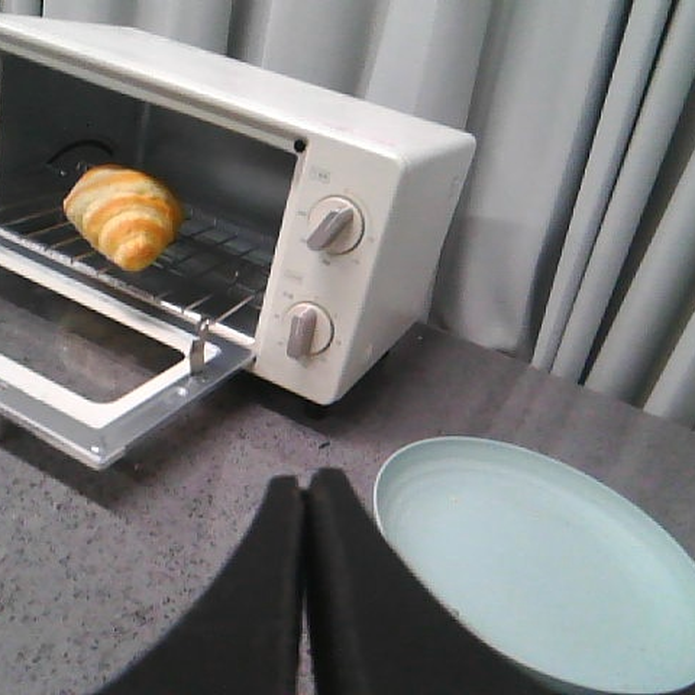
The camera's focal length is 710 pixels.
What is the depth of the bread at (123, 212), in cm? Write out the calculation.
Actual span ~ 7.2 cm
Opposite edges: (91, 247), (156, 178)
Span in pixels = sqrt((156 - 91)**2 + (247 - 178)**2) = 95 px
Distance = focal length * actual span / span in pixels = 710 * 7.2 / 95 = 53.8 cm
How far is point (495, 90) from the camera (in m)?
0.693
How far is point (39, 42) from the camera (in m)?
0.514
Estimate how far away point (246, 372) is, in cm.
55.4
